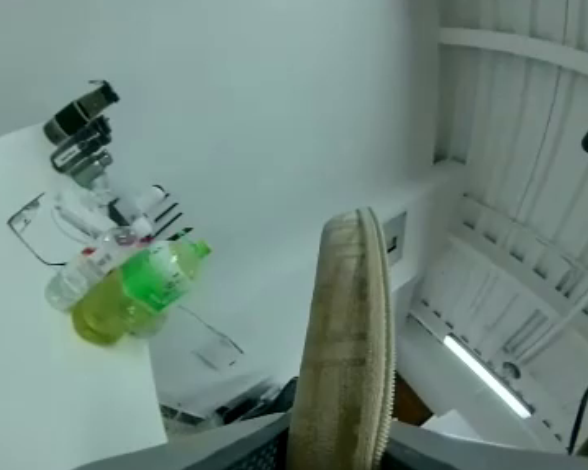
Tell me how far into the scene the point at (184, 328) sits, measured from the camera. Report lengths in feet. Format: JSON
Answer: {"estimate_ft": 3.9}
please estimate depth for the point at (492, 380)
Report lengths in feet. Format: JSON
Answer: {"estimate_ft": 5.8}
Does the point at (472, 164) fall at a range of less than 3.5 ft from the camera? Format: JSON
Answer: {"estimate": false}
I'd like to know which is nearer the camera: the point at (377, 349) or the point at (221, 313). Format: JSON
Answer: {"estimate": "point at (377, 349)"}
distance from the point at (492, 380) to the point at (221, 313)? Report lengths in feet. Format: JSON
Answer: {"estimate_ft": 8.7}
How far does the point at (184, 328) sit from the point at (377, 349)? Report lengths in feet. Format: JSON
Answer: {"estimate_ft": 4.4}
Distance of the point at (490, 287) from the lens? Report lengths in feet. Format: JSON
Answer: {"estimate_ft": 6.4}
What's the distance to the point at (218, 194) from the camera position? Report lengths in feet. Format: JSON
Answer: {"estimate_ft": 3.8}
